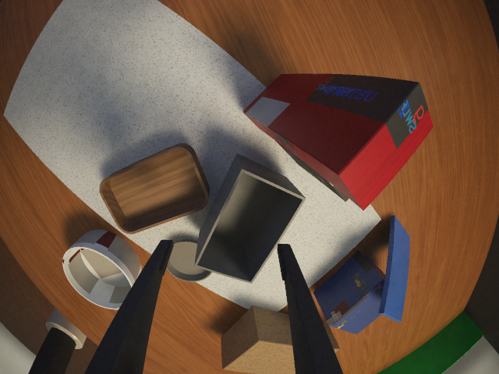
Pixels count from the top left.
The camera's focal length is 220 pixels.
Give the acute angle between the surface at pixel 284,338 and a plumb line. 0°.
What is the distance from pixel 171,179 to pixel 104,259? 147 mm.
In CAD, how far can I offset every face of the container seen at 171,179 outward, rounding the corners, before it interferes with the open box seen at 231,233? 7 mm.
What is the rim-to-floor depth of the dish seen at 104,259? 39 mm.
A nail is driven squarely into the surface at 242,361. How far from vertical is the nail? 0°.
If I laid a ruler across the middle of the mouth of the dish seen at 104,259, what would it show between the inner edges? 91 mm.
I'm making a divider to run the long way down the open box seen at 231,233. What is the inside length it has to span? 89 mm.
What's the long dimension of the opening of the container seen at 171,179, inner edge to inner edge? 96 mm.
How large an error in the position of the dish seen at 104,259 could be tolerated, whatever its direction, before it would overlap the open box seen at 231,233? 84 mm.
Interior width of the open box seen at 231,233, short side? 51 mm.
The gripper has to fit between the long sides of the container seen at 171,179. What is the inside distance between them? 56 mm.
